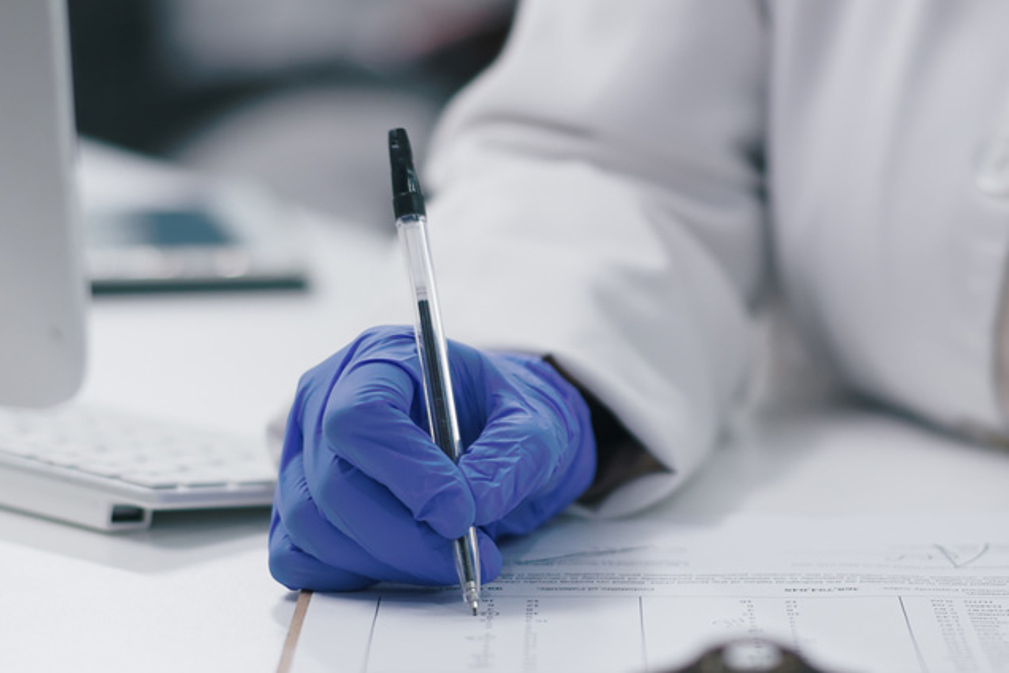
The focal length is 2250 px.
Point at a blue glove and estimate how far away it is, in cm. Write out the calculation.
Position in the image: (406, 478)
Opposite edges: (270, 516), (589, 411)
Apparent size = √((589 - 270)² + (516 - 411)²) = 336 px
Physical size ≈ 9.8 cm
Distance from the camera = focal length · physical size / apparent size = 2250 · 9.8 / 336 = 65.6 cm
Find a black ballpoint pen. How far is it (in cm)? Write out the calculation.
Position in the image: (432, 340)
Opposite edges: (397, 130), (476, 613)
Apparent size = √((476 - 397)² + (613 - 130)²) = 489 px
Physical size ≈ 14.4 cm
Distance from the camera = focal length · physical size / apparent size = 2250 · 14.4 / 489 = 66.3 cm
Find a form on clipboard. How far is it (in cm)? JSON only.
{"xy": [682, 605], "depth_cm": 63.5}
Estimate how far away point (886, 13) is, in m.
0.845
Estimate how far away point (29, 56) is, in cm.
58.9
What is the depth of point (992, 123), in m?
0.818
